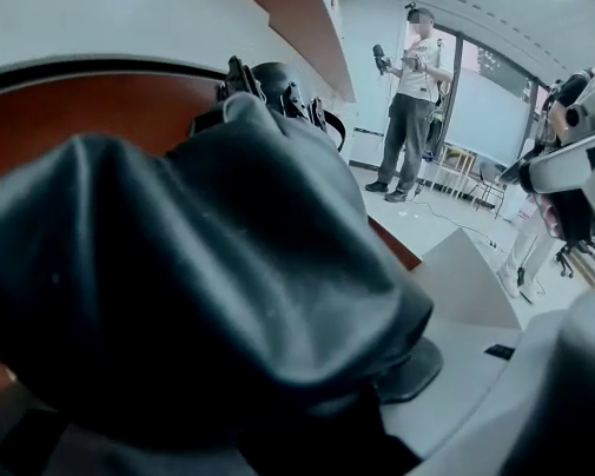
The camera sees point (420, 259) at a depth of 0.6 ft.
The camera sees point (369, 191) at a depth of 5.7 ft.
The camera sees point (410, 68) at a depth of 3.0 ft.
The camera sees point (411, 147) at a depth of 4.3 ft.
